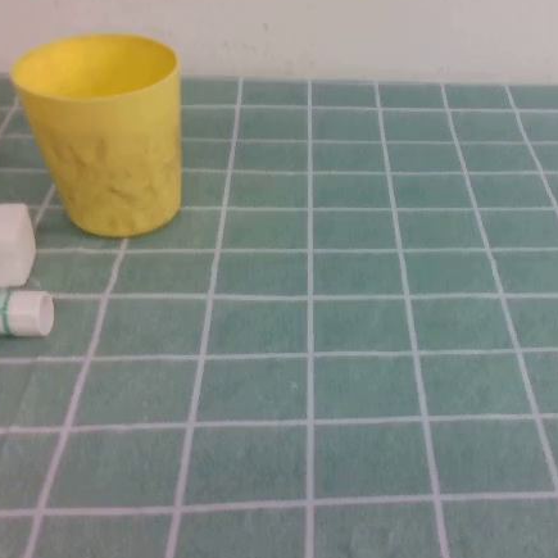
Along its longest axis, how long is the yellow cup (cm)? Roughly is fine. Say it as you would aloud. eleven centimetres
